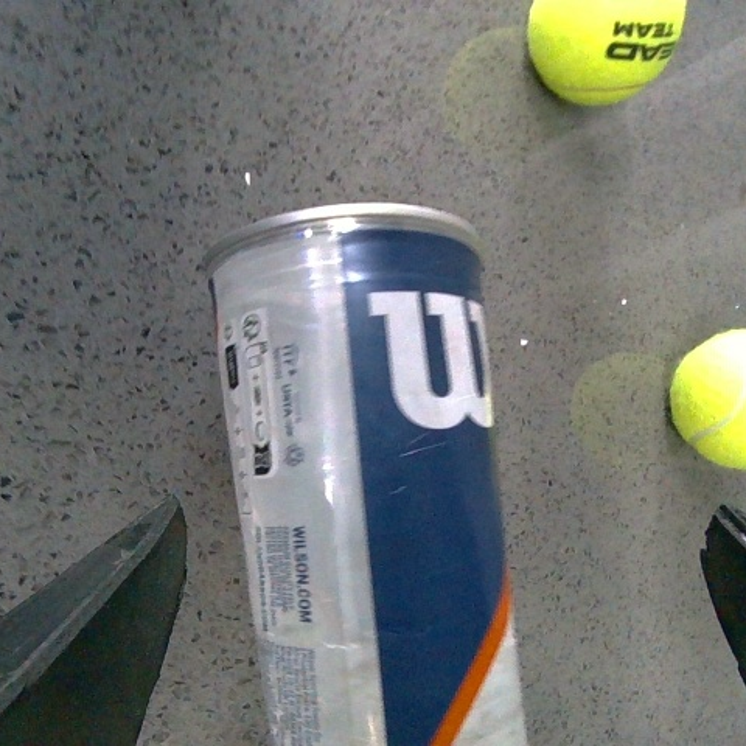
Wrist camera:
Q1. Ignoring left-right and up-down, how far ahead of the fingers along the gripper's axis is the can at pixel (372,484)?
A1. 0.016 m

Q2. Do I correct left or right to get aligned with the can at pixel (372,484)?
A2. left

